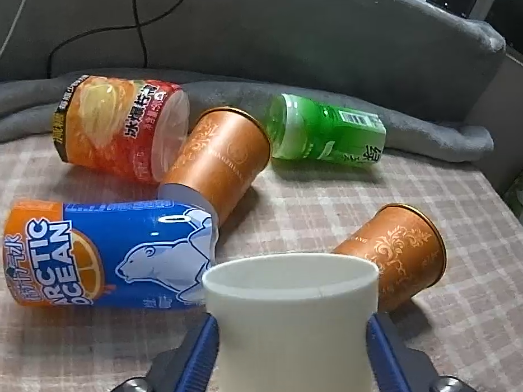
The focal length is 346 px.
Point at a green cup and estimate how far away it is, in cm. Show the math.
Position in the image: (328, 133)
Endpoints: (321, 162), (325, 103)
Size in pixels = sqrt((325 - 321)^2 + (162 - 103)^2) = 59 px
Actual size ≈ 5.9 cm
Distance from the camera = focal length * actual size / size in pixels = 346 * 5.9 / 59 = 34.6 cm
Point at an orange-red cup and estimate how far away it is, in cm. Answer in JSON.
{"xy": [120, 128], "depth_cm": 21.1}
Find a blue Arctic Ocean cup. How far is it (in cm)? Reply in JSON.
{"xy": [110, 250], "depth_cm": 15.5}
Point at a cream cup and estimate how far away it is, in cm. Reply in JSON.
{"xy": [295, 364], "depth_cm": 10.9}
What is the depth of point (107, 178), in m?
0.26
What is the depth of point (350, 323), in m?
0.11
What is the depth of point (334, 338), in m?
0.11
